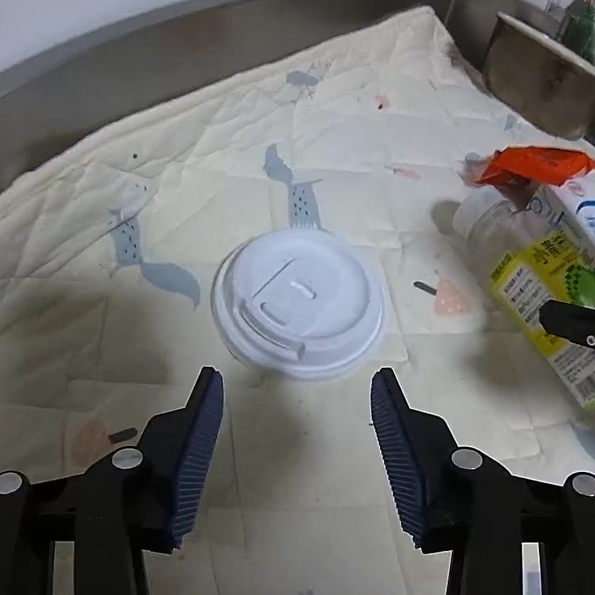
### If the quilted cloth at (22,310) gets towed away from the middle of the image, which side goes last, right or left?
right

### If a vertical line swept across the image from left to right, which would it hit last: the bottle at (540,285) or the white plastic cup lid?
the bottle

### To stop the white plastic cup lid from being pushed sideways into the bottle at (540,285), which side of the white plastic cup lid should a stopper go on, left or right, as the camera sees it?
right

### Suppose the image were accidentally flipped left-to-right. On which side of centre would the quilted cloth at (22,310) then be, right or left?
right

